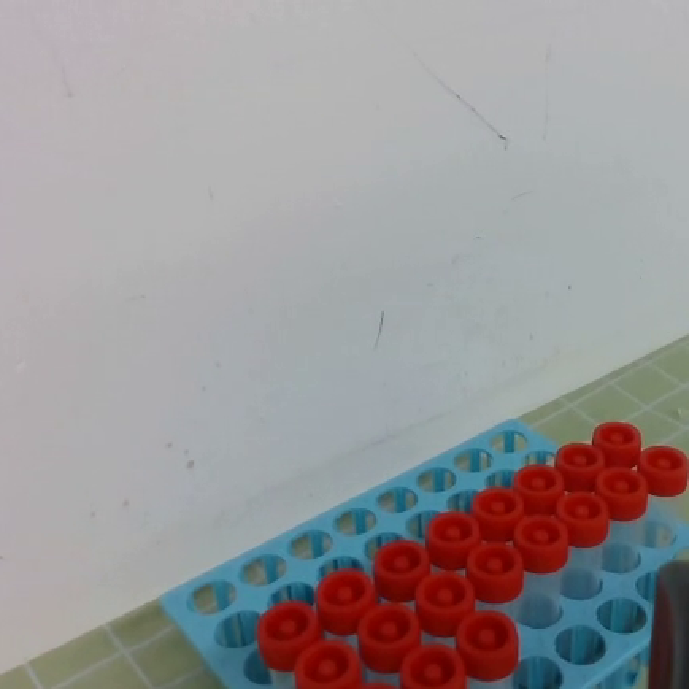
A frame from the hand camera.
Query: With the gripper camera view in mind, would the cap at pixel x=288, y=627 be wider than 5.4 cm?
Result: No
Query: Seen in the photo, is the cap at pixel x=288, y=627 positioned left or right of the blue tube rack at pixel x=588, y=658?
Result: Left
